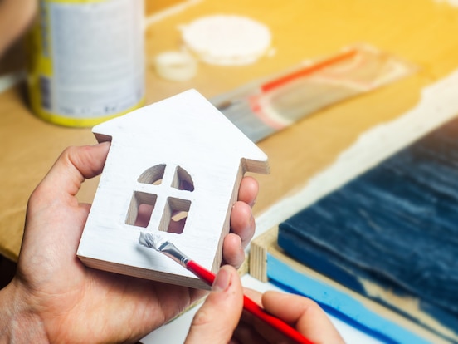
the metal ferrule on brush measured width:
0.6 cm
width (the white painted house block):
9.9 cm
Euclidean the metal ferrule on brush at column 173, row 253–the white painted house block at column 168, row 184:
4.9 cm
